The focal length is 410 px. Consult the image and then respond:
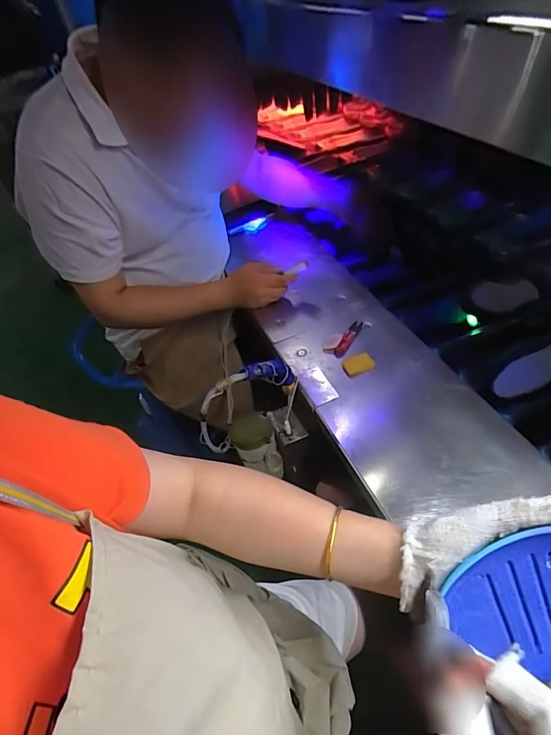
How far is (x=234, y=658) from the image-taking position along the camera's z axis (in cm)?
21.0

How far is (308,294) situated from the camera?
0.926 metres

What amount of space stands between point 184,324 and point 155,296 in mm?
111

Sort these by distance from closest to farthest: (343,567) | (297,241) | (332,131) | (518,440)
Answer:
(343,567) < (518,440) < (297,241) < (332,131)

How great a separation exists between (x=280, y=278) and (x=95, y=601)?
30.25 inches

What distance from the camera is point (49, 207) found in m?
0.790

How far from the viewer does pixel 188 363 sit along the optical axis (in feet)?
3.311

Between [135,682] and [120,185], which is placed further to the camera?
[120,185]

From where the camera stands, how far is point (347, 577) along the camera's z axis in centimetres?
31.4

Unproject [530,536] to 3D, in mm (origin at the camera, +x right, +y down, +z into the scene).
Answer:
(176, 117, 257)

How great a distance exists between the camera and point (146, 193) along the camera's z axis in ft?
2.822

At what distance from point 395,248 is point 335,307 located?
0.275 m

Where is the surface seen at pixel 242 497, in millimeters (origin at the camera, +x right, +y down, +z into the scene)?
(-27, 110, 336)

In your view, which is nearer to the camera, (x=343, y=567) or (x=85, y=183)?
(x=343, y=567)

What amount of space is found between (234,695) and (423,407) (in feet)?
1.716

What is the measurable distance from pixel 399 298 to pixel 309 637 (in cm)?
73.9

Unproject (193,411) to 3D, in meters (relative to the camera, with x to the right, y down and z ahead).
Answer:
(-0.199, 0.119, 1.045)

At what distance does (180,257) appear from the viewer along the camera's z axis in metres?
1.003

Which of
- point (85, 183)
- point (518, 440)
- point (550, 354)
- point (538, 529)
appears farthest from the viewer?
point (85, 183)

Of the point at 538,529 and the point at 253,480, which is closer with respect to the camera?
the point at 538,529

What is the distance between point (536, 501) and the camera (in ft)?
0.878

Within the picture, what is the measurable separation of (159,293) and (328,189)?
467 mm

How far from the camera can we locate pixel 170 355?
100.6 centimetres
